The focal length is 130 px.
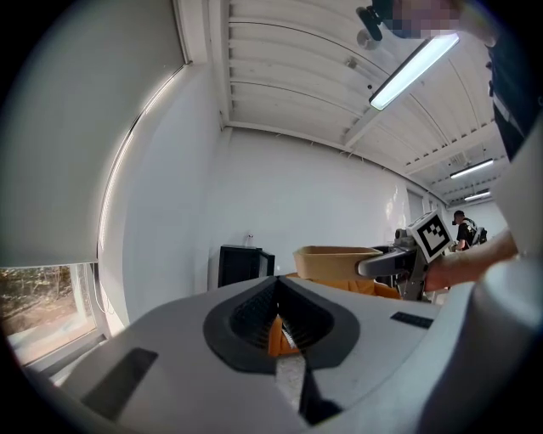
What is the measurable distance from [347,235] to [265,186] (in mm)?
1427

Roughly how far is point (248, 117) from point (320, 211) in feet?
5.926

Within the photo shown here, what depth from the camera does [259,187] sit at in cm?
165.9

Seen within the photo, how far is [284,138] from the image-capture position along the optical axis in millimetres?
1851

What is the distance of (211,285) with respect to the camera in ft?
4.497

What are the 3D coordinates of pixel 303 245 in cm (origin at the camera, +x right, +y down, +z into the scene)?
(42.4, 38.2, 163.5)

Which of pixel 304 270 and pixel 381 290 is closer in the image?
pixel 304 270

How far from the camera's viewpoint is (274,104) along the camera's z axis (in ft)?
4.657

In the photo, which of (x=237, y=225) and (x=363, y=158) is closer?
(x=237, y=225)

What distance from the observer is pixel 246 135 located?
1.756 meters

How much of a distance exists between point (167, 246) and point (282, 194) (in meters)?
1.387

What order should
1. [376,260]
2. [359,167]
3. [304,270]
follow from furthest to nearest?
[359,167], [304,270], [376,260]

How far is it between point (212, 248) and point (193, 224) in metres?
0.383

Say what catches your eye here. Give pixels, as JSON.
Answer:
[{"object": "ribbed white ceiling", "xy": [288, 68]}]

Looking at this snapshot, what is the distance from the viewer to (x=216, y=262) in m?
1.429

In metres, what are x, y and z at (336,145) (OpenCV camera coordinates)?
(1.066, -1.185, 1.820)

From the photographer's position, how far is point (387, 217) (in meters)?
1.978

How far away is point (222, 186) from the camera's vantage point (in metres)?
1.579
